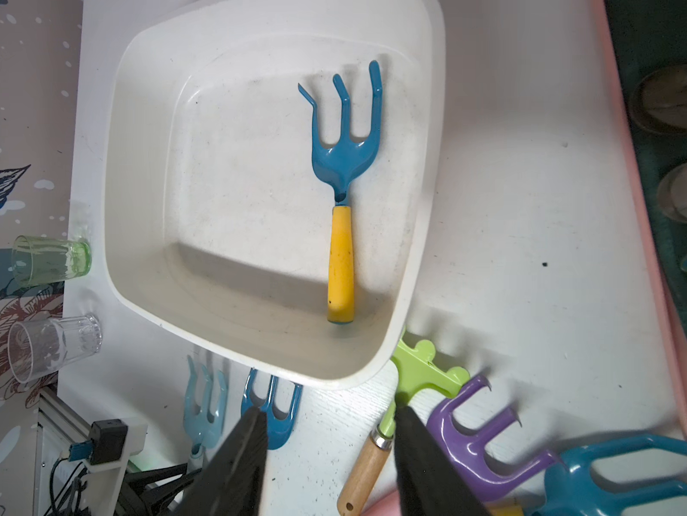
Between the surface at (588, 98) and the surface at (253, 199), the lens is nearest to the surface at (588, 98).
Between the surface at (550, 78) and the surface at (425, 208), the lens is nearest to the surface at (425, 208).
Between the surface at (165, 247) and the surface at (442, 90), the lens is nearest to the surface at (442, 90).
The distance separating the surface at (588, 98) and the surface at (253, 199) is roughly 300mm.
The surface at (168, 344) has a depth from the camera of 398mm.
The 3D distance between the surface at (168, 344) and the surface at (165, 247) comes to 130mm.
